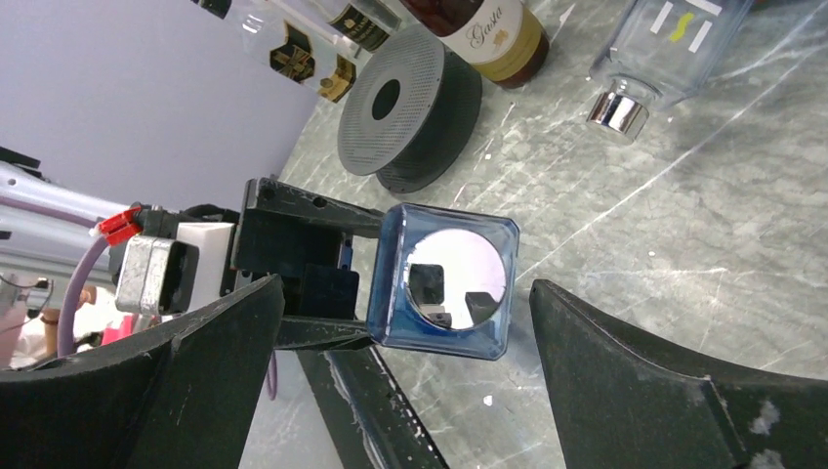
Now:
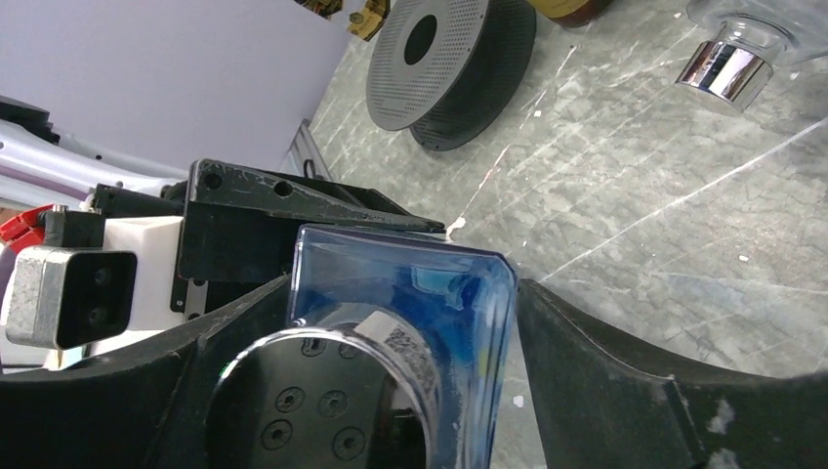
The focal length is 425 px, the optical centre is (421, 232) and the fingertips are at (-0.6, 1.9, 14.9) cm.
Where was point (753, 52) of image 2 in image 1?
[634, 99]
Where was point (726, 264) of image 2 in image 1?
[640, 259]
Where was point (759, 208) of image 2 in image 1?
[658, 215]
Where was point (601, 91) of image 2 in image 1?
[537, 136]
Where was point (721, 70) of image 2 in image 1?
[614, 112]
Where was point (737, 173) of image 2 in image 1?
[641, 191]
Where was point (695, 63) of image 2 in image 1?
[597, 107]
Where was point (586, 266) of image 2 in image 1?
[536, 275]
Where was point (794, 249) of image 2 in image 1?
[684, 242]
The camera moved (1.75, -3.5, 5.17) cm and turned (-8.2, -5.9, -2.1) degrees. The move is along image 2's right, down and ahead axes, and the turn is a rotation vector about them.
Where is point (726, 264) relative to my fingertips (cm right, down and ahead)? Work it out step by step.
Match in image 1: (640, 259)
Lens distortion: small
Corrected for the turn = (640, 259) rotated by (8.2, 5.9, 2.1) degrees = (699, 207)
Disparity in y = 207 − 264 = -57 px
Pixels from centre = 207 − 232 = -25 px
Depth = (focal length × move down − pixels from centre × move ahead) ÷ disparity = (425 × (-3.5) − (-25) × 5.17) ÷ (-57) = (-1487.5 − (-129.25)) ÷ (-57) = -1358.25 ÷ (-57) = 23.8 cm
Right of the camera ≈ 17.3 cm
Down from the camera ≈ 1.8 cm
Offset = (right, down, depth) − fingertips = (17.3, 1.8, 23.8) − (-0.6, 1.9, 14.9) = (17.9, -0.1, 8.9) cm
Between the fingers? no
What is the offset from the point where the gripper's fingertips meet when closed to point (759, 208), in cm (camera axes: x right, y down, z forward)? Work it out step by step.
Match in image 1: (658, 215)
Lens distortion: small
Corrected for the turn = (658, 215) rotated by (8.2, 5.9, 2.1) degrees = (725, 160)
Disparity in y = 160 − 208 = -48 px
Pixels from centre = 160 − 232 = -72 px
Depth = (focal length × move down − pixels from centre × move ahead) ÷ disparity = (425 × (-3.5) − (-72) × 5.17) ÷ (-48) = (-1487.5 − (-372.24)) ÷ (-48) = -1115.26 ÷ (-48) = 23.2 cm
Right of the camera ≈ 18.7 cm
Down from the camera ≈ -1.3 cm
Offset = (right, down, depth) − fingertips = (18.7, -1.3, 23.2) − (-0.6, 1.9, 14.9) = (19.3, -3.2, 8.3) cm
Between the fingers? no
